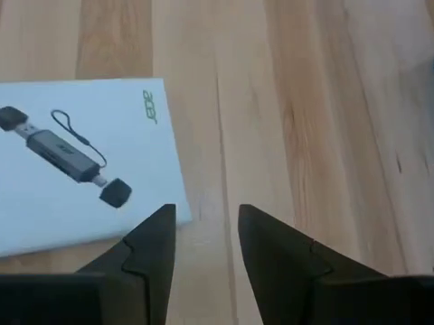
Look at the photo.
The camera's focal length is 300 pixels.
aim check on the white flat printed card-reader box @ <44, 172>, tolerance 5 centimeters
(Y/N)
N.

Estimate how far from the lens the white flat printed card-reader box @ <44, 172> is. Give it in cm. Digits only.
14.1

